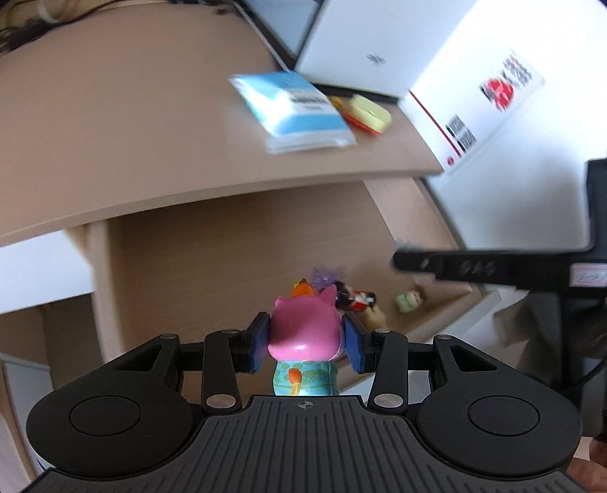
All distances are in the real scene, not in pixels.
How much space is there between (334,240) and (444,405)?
1.111ft

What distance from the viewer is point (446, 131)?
1.120 ft

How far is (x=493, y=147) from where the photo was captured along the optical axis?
11.97 inches

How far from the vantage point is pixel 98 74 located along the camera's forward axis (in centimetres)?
24.4

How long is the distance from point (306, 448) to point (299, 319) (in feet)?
0.29

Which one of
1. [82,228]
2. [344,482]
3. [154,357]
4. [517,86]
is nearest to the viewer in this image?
[344,482]

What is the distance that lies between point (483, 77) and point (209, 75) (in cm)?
37.2

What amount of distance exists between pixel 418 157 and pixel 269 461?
401 mm

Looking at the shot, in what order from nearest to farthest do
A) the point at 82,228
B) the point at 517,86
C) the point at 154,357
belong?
the point at 154,357
the point at 82,228
the point at 517,86

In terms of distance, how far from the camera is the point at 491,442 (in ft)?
0.12

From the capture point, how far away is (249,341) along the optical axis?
9.9 centimetres

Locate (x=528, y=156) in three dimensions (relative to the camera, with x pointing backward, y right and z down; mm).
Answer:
(-271, 298, -127)

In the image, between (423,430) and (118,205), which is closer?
(423,430)

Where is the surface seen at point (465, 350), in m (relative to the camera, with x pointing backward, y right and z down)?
(-0.078, 0.053, 0.034)

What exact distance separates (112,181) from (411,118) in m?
0.40

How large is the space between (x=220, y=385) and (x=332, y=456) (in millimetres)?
36

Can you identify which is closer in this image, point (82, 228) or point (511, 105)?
point (82, 228)

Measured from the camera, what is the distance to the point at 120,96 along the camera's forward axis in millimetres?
241

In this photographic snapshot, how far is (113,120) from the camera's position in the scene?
22.4 centimetres

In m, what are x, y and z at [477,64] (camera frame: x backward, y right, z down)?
(-0.253, 0.224, -0.245)

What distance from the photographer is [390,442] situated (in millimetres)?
44

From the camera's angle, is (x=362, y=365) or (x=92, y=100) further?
(x=92, y=100)

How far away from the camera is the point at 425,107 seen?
34.2 centimetres
